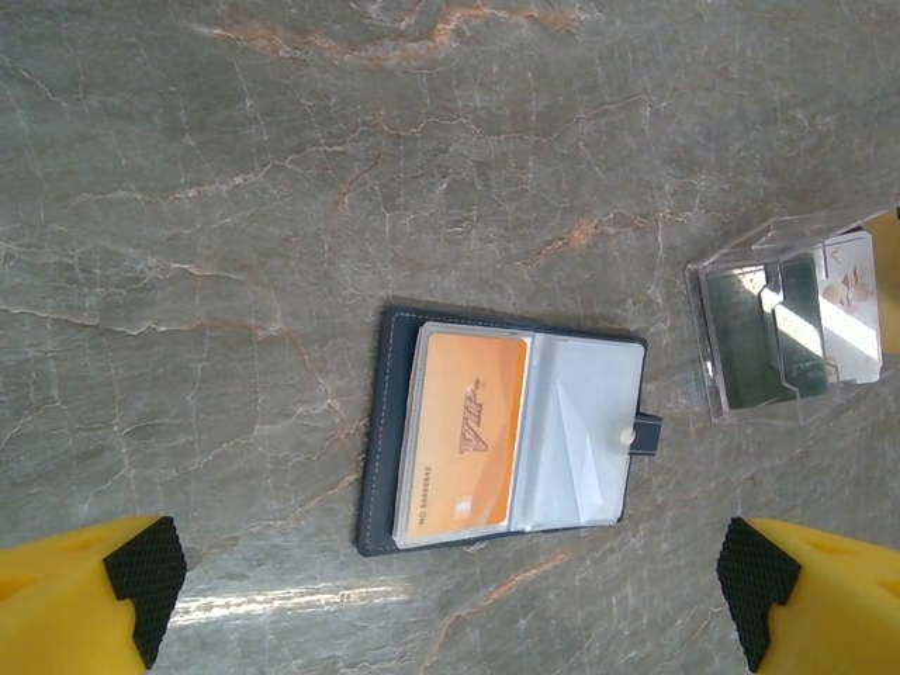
Q: Let me know the length of the orange card at <473, 383>.
A: about 8.7 cm
Q: What is the direct line distance between the orange card at <473, 383> and the white VIP card at <845, 260>?
A: about 23.8 cm
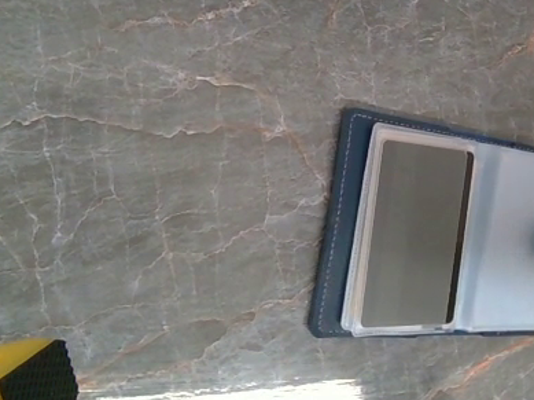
Q: Let me know the length of the dark grey card.
A: about 8.4 cm
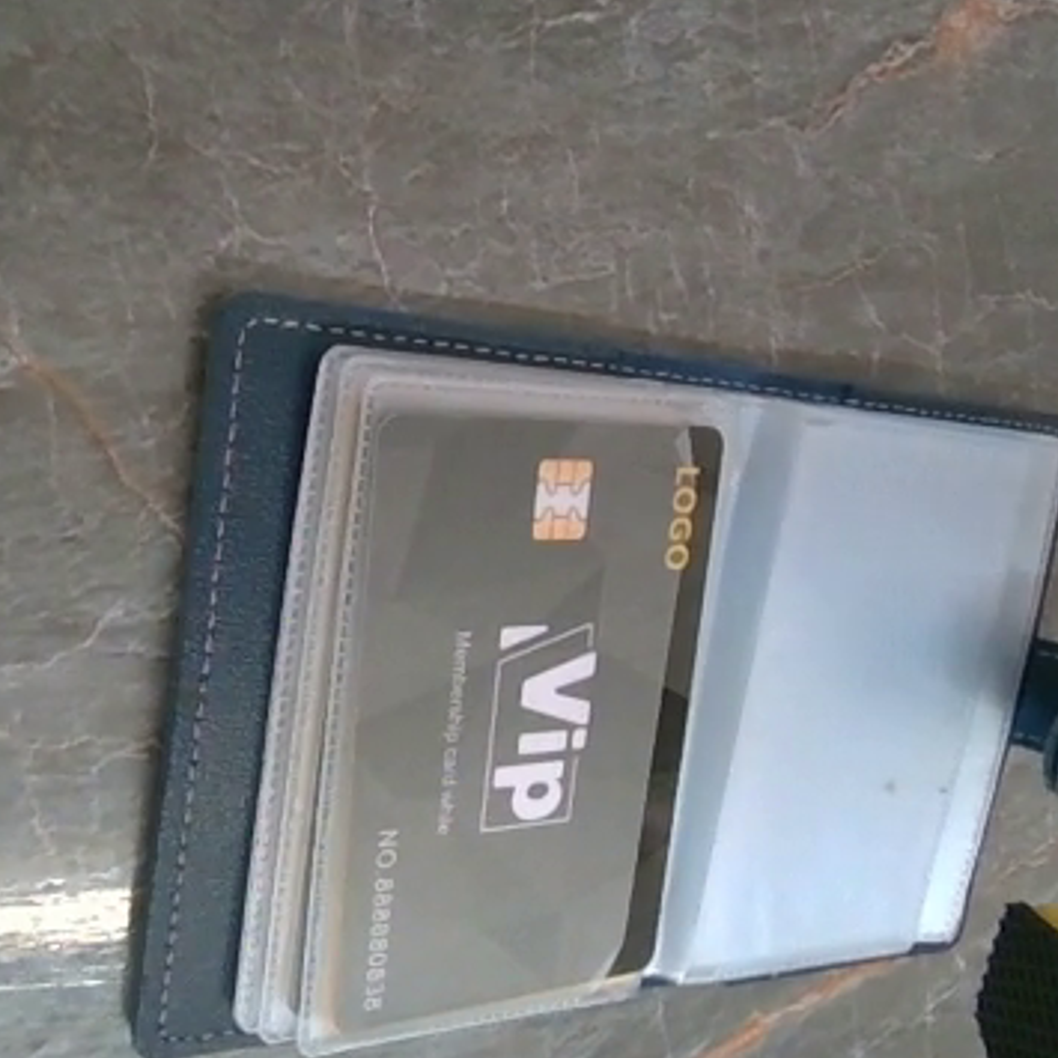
Q: Let me know the length of the black VIP credit card at <531, 552>.
A: about 8.6 cm
